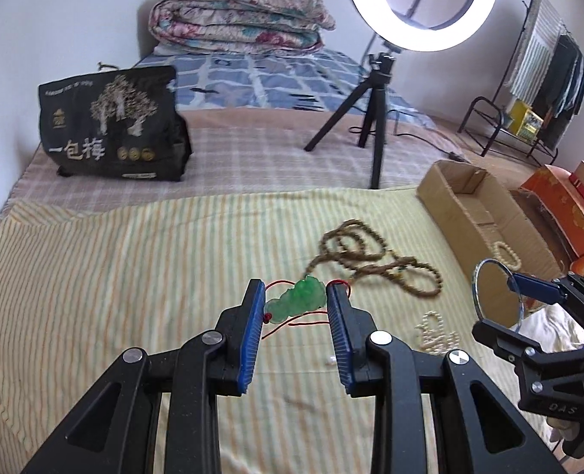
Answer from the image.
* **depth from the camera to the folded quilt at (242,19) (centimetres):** 74.1
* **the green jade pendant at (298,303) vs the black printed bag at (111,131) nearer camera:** green jade pendant
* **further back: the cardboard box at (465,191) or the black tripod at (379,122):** cardboard box
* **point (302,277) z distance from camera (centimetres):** 25.8
